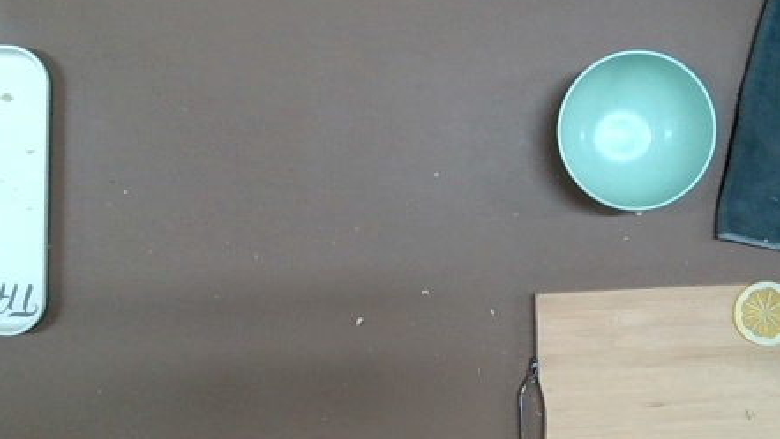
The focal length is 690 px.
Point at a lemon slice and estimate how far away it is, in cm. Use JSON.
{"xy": [765, 314], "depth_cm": 61.1}
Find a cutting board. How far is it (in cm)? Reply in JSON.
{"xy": [655, 390], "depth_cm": 61.8}
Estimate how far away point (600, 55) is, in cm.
61.7
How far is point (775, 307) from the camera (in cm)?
61.1
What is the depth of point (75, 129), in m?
0.626
